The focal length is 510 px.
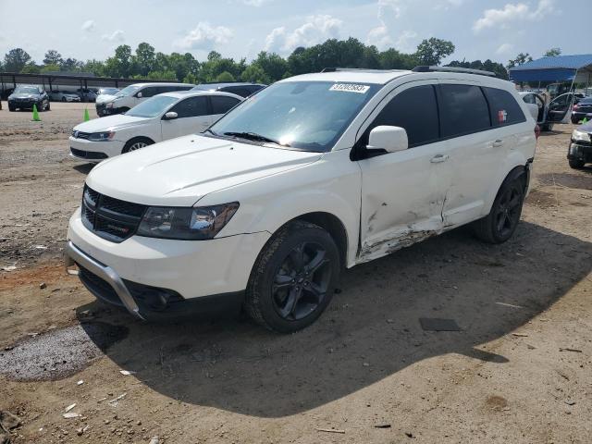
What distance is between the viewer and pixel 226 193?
3297 millimetres

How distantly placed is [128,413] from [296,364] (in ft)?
3.61

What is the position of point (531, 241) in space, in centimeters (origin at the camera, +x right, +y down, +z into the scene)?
(286, 24, 624)

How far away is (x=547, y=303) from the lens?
14.9ft

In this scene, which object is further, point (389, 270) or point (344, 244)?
point (389, 270)

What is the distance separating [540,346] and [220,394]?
238 cm

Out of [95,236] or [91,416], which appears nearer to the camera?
[91,416]

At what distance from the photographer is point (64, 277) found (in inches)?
187

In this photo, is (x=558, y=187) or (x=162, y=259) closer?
(x=162, y=259)

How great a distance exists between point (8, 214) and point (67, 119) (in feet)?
60.0

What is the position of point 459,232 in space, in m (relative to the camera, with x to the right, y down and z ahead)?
(2.02, 0.13, 6.34)

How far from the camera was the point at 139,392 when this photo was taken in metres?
3.13

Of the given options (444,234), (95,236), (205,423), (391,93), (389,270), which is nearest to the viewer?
(205,423)

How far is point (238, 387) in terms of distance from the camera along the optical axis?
3205 millimetres

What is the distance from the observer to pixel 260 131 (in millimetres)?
4402

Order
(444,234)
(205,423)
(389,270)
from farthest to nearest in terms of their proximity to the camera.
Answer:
(444,234)
(389,270)
(205,423)

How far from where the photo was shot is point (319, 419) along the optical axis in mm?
2920

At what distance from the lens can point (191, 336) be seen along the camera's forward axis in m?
3.79

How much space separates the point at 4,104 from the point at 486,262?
128 ft

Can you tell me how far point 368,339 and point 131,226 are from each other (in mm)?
1883

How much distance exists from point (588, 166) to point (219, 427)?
1169cm

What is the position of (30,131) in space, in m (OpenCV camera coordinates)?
(-8.80, -2.99, 17.03)

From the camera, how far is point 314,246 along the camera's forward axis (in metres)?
3.82
